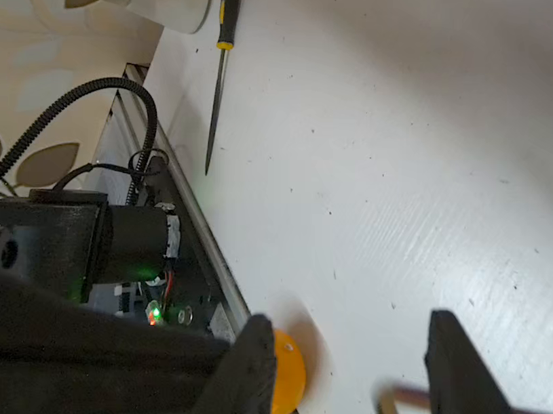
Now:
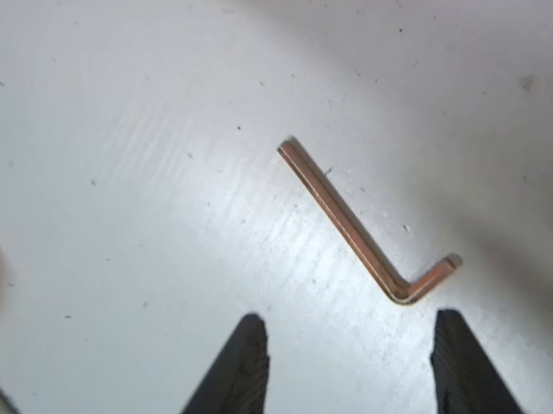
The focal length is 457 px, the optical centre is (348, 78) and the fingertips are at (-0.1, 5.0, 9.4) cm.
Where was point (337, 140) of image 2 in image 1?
out of view
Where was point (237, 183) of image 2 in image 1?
[515, 339]
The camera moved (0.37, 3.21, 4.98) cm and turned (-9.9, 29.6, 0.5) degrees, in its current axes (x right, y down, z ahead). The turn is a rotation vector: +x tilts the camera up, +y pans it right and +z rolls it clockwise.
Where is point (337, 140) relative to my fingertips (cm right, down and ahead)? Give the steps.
Same point in image 1: out of view, so can't triangulate
Depth ≈ 16.6 cm
Right of the camera ≈ -0.4 cm
Down from the camera ≈ 2.1 cm
Offset = (right, down, depth) - fingertips = (-0.4, 2.1, 16.6) - (-0.1, 5.0, 9.4) = (-0.3, -2.9, 7.2) cm
Would the fingertips close on that exact spot? no
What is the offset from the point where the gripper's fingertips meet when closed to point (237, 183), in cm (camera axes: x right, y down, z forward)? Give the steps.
Same point in image 1: (515, 339)
Lens distortion: small, but non-square pixels can throw off triangulation
Depth ≈ 17.7 cm
Right of the camera ≈ -4.3 cm
Down from the camera ≈ 3.8 cm
Offset = (right, down, depth) - fingertips = (-4.3, 3.8, 17.7) - (-0.1, 5.0, 9.4) = (-4.2, -1.2, 8.3) cm
Would the fingertips close on that exact spot? no
